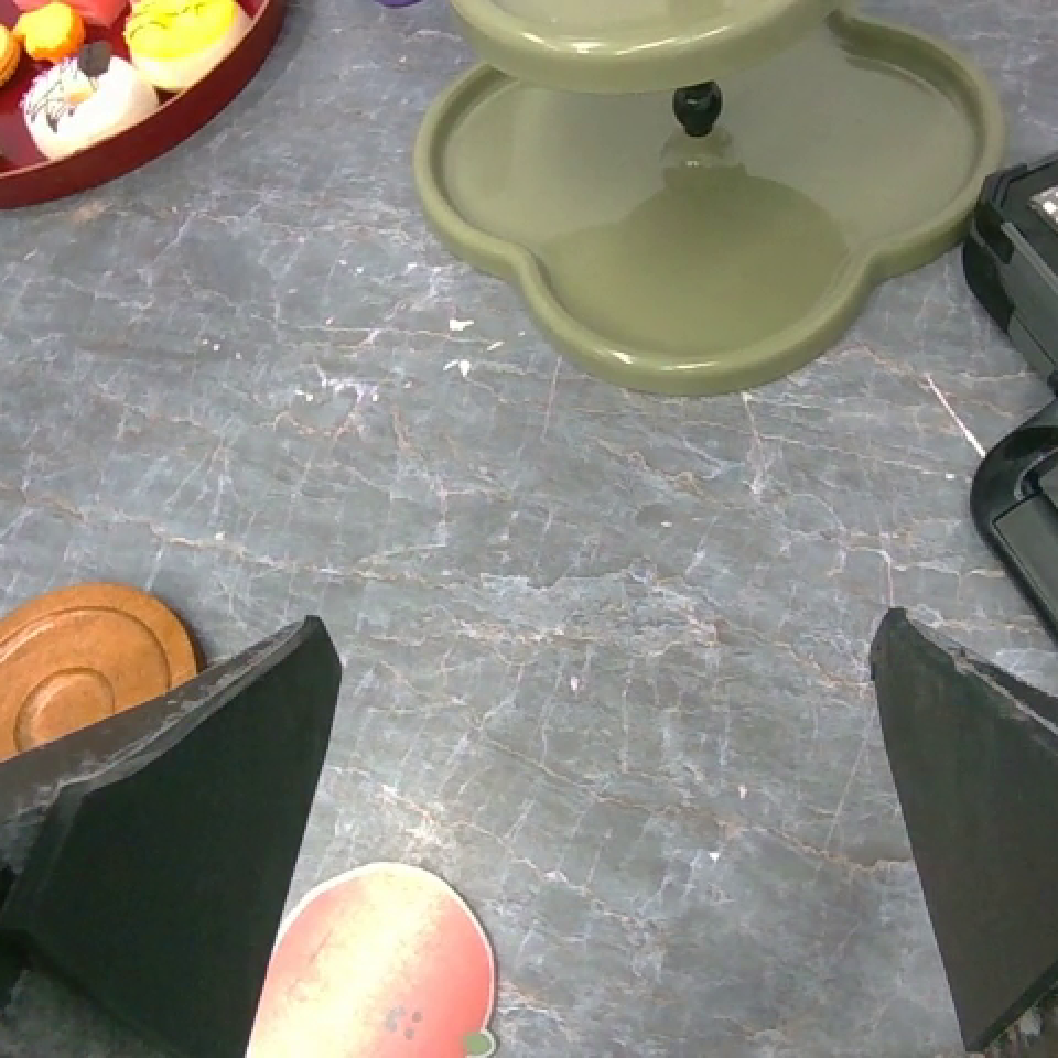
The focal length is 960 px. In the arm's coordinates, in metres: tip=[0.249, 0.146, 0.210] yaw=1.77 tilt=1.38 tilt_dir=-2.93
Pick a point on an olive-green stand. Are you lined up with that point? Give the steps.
Olive-green stand: pixel (704, 159)
Going straight down, the gripper lands at: (670, 855)
Offset right in the image ≈ 0.027 m
Offset up in the image ≈ 0.321 m
Image right, in the arm's axes = (cos(yaw), sin(yaw)) = (cos(1.77), sin(1.77)) = (-0.198, 0.980)
Image up, in the arm's axes = (-sin(yaw), cos(yaw)) = (-0.980, -0.198)
Move = offset right × image right + offset up × image up = 0.027 × (-0.198, 0.980) + 0.321 × (-0.980, -0.198) = (-0.320, -0.037) m
Target = tip + move = (0.249, 0.146) + (-0.320, -0.037) = (-0.071, 0.109) m
Length of the move = √((-0.320)² + (-0.037)²) = 0.322 m
Lined up (within 0.02 m)? 0.322 ≥ 0.02, so no
